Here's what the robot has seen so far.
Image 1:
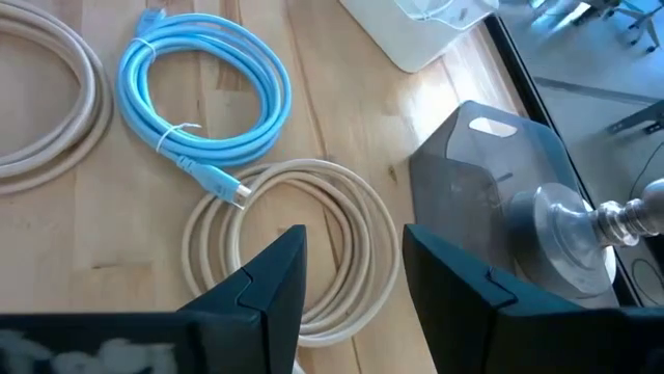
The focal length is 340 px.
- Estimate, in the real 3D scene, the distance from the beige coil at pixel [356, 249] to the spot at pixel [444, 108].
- 0.229 m
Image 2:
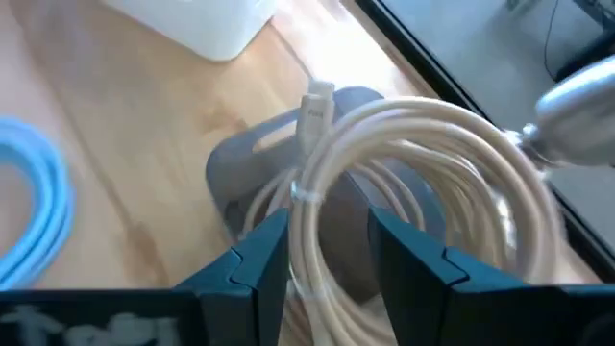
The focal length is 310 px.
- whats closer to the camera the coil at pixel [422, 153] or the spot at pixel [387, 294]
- the spot at pixel [387, 294]
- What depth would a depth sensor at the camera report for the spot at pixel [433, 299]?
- 0.068 m
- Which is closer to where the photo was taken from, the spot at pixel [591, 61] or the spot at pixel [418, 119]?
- the spot at pixel [418, 119]
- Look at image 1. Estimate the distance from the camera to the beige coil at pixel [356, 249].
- 0.288 m
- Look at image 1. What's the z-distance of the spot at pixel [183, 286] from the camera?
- 0.223 m
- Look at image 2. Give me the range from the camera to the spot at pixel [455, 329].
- 0.061 m
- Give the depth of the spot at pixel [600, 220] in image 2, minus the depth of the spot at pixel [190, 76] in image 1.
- 1.408 m
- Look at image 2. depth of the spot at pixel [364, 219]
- 0.268 m
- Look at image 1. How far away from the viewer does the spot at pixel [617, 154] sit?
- 2.492 m
